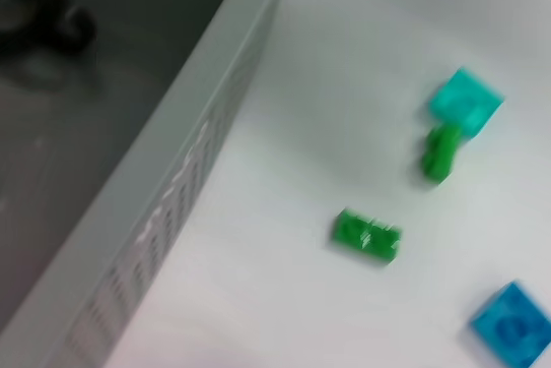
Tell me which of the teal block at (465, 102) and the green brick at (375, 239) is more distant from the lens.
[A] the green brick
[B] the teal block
[B] the teal block
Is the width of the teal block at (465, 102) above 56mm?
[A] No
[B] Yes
[A] No
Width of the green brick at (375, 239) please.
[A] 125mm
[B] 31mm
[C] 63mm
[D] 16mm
[D] 16mm
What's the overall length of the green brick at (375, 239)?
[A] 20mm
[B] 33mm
[B] 33mm
